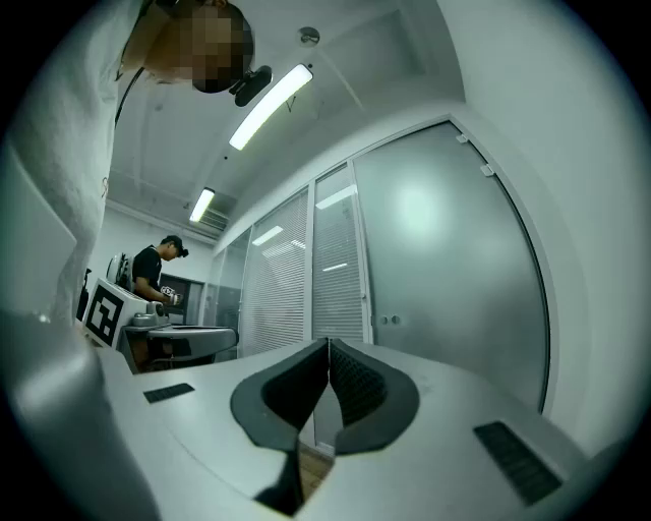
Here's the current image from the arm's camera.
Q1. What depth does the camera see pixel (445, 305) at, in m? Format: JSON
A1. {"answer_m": 0.58}

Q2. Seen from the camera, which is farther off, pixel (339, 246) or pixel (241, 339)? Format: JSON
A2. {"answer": "pixel (241, 339)"}

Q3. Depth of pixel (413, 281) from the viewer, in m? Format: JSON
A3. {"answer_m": 0.70}

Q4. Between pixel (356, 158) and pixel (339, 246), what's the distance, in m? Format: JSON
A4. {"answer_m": 0.82}

